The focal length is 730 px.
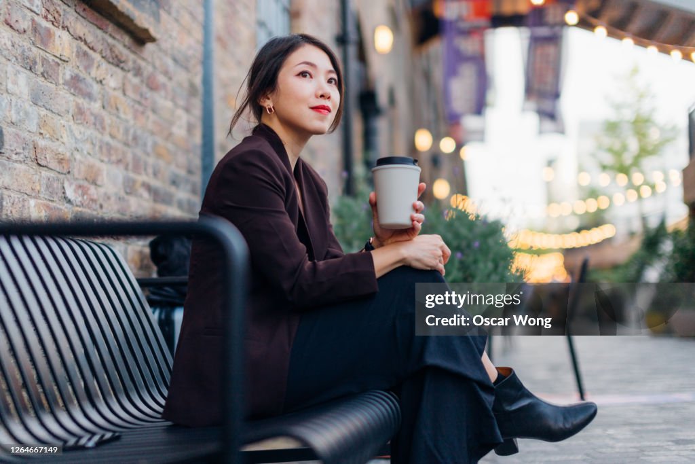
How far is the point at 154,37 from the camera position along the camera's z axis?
12.1 feet

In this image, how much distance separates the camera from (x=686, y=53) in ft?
20.1

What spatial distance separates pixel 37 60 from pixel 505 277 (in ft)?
9.21

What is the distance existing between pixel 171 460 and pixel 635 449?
2.48 m

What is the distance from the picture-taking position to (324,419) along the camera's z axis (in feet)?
5.17

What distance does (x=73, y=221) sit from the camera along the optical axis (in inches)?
54.9

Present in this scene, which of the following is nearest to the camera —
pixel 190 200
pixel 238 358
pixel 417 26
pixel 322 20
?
pixel 238 358

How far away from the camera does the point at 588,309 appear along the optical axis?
21703 millimetres

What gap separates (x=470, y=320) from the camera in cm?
195

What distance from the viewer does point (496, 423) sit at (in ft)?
6.20

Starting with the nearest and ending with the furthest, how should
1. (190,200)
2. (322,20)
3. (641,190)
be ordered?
(190,200)
(322,20)
(641,190)

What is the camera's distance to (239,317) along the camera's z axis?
1.30 metres

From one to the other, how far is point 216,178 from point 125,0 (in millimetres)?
1767

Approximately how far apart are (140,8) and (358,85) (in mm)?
8547

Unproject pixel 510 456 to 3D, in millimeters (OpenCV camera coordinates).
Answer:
(733, 1009, 3264)

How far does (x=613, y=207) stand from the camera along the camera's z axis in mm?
36625

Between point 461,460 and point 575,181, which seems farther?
point 575,181

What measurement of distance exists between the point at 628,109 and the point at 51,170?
2487 centimetres

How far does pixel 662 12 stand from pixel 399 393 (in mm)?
5138

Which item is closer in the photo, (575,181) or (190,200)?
(190,200)

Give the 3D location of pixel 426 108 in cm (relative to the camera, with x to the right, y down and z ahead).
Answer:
(266, -415, 2444)

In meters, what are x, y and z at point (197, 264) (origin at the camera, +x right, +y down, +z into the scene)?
(-0.40, 0.09, 1.96)
